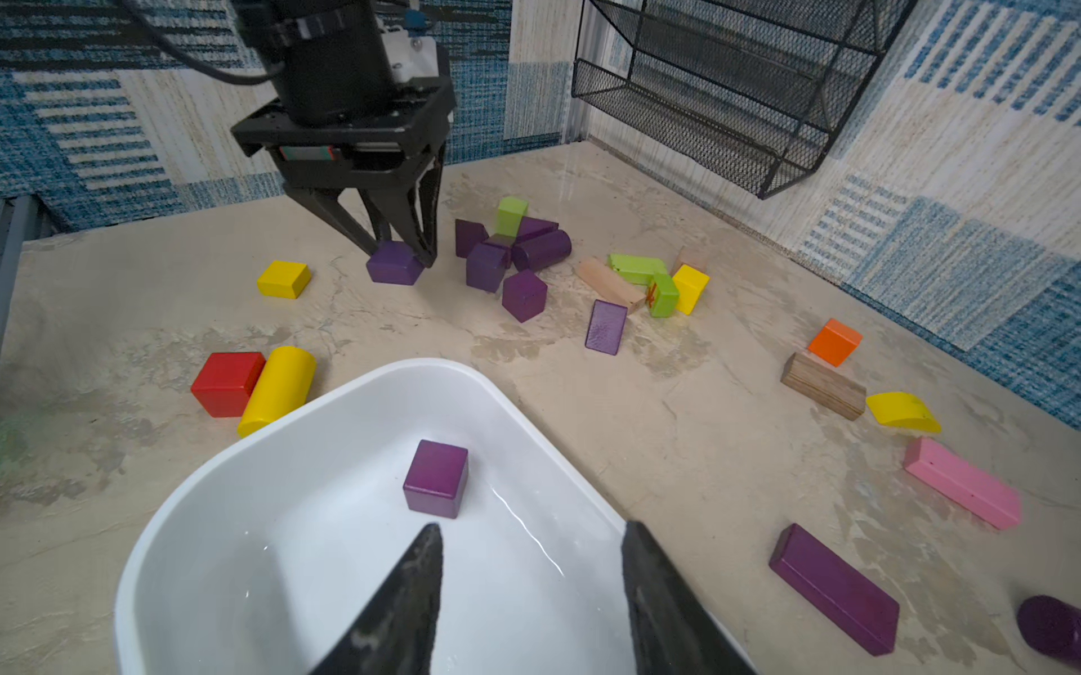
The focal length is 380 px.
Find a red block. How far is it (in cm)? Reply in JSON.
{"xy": [223, 385], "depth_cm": 23.6}
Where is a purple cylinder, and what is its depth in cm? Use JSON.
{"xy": [542, 251], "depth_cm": 38.7}
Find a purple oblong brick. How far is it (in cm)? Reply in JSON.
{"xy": [610, 315], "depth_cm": 33.4}
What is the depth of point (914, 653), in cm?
21.1
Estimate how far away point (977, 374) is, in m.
0.378
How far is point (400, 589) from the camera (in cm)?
7.2
